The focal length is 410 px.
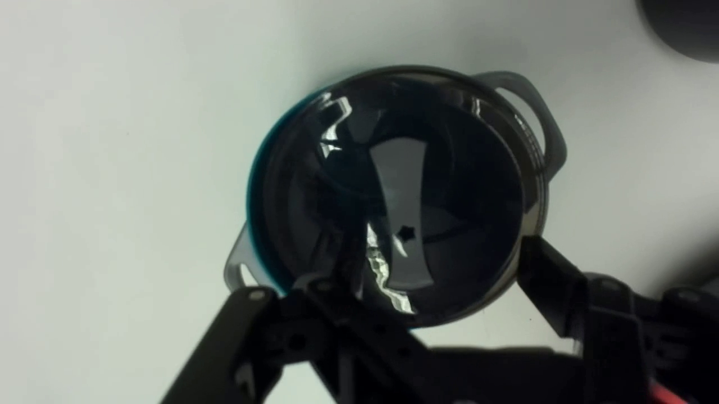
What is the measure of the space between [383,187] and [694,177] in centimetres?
21.1

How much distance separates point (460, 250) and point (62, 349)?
305 millimetres

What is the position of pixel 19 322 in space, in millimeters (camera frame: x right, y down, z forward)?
(-242, 84, 292)

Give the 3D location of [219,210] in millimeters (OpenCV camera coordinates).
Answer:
(-88, 4, 256)

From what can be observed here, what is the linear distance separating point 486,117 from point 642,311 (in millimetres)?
75

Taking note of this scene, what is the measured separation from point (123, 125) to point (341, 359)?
0.206 metres

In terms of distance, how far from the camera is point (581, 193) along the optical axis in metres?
0.249

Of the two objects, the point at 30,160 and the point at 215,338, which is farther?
the point at 30,160

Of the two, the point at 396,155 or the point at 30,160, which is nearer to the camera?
the point at 396,155

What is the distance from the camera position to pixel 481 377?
8.7cm

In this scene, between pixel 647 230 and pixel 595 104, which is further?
pixel 647 230

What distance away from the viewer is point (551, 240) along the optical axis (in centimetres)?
26.1

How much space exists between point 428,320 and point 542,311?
0.159 ft

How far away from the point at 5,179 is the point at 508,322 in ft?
1.092

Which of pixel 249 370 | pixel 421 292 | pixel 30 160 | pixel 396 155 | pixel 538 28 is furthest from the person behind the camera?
pixel 30 160

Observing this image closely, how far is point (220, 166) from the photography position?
0.803ft

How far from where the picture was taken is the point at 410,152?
5.80 inches

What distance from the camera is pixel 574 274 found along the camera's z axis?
12.9 centimetres

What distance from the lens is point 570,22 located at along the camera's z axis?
213 millimetres

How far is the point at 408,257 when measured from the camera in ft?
0.534

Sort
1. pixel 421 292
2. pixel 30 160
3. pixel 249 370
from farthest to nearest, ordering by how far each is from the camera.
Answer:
pixel 30 160 > pixel 421 292 > pixel 249 370

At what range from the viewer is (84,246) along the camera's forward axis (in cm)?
26.7

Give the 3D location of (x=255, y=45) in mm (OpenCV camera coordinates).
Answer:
(-56, -84, 219)
